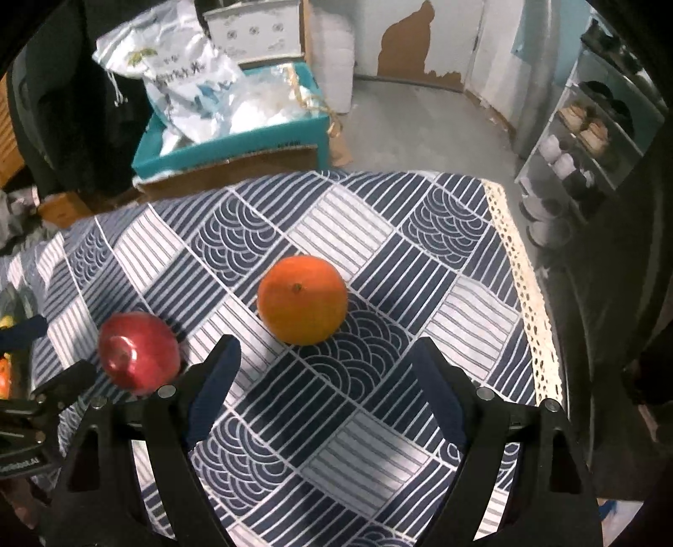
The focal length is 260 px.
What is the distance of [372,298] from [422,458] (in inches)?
5.59

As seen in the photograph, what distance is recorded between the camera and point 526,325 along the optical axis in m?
0.176

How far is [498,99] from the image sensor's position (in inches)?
38.51

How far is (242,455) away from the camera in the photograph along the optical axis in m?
0.161

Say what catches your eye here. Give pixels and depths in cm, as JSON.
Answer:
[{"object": "orange", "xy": [302, 300], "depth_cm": 16.6}]

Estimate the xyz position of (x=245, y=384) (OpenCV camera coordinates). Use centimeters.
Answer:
(-6.5, 9.1, 19.1)

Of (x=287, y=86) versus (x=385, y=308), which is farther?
(x=287, y=86)

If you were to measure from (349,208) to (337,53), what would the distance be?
0.863 m

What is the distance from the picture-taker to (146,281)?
0.734ft

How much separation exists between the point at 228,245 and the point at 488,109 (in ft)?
5.338

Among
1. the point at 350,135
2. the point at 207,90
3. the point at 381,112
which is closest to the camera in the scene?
the point at 207,90

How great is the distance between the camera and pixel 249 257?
0.766 feet

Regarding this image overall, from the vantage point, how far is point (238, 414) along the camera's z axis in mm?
179

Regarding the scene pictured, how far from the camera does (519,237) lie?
212 mm

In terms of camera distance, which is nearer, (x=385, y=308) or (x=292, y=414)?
(x=292, y=414)

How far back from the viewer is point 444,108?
3.487 ft

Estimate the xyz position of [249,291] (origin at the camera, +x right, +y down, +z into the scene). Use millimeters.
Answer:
(-67, 17, 223)

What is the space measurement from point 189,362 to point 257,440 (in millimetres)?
89
